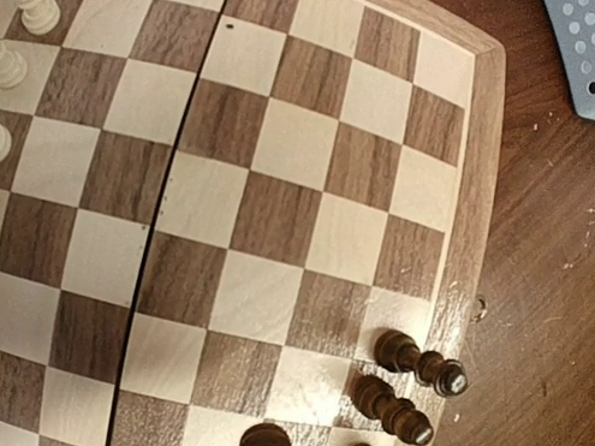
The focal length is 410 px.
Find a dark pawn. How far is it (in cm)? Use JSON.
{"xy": [373, 397], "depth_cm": 15.0}
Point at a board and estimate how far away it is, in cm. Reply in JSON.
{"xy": [243, 186], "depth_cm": 14.8}
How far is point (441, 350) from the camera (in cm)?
16.7
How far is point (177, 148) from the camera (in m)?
0.143
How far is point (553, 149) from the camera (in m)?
0.208
